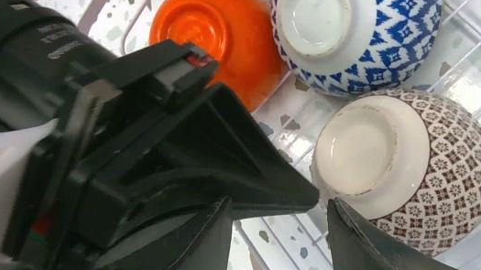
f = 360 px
Prompt: how much to nudge the hand left or right for the brown-patterned beige bowl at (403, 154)
Answer in cm. A rough figure will do.
Response: right: 7

Prompt: depth of the brown-patterned beige bowl
Answer in cm. A rough figure will do.
Response: 19

